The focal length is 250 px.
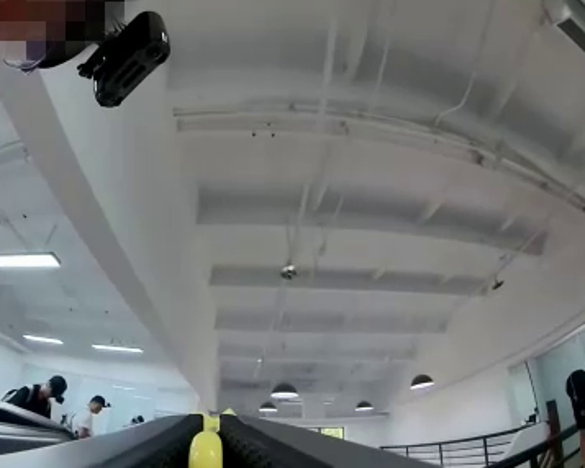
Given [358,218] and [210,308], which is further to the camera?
[210,308]

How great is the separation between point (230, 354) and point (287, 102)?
5834mm

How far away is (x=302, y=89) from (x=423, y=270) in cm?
371.6

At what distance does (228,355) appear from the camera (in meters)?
5.784

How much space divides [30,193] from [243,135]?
285.3 centimetres

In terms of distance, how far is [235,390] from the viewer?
685.9cm

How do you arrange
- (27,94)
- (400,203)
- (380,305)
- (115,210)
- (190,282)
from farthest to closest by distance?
(380,305) > (400,203) > (190,282) > (115,210) > (27,94)

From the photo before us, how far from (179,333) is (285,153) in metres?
2.192

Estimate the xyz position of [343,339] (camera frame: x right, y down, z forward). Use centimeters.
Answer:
(134.2, 250.0, 593.6)

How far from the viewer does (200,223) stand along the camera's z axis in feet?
9.197

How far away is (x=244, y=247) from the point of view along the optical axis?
3.588m

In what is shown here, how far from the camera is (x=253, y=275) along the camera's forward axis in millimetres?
4067

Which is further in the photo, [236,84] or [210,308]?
[210,308]

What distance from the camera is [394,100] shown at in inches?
83.80

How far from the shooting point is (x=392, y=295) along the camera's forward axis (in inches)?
193.90

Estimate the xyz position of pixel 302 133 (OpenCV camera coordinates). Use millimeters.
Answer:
(108, -855, 2196)

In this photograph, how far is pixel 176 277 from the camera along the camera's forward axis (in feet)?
7.119

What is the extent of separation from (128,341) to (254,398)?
448.7 cm

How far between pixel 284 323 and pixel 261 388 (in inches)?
146.53

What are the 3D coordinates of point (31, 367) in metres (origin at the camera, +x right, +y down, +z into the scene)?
(-6.996, 3.442, 3.691)

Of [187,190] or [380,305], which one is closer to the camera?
[187,190]

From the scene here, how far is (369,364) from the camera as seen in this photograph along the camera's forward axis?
6800 millimetres

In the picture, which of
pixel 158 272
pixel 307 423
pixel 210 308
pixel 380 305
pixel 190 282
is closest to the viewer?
pixel 158 272
